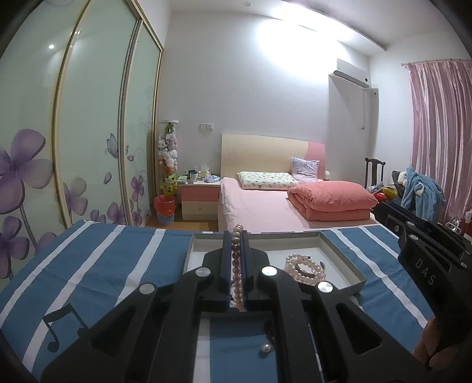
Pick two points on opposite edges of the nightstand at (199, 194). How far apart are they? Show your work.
Real size ≈ 46.9 cm
Endpoints: (199, 180), (199, 220)
Size in pixels = 220 - 180 = 40 px
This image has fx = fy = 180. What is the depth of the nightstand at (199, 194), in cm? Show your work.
Distance from the camera = focal length × real size / size in pixels = 180 × 46.9 / 40 = 211.1 cm
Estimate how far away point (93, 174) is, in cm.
93.5
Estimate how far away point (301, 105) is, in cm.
220.1
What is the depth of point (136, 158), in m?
1.637
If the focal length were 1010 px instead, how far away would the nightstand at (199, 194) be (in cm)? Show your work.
Distance from the camera = focal length × real size / size in pixels = 1010 × 46.9 / 40 = 1184.2 cm
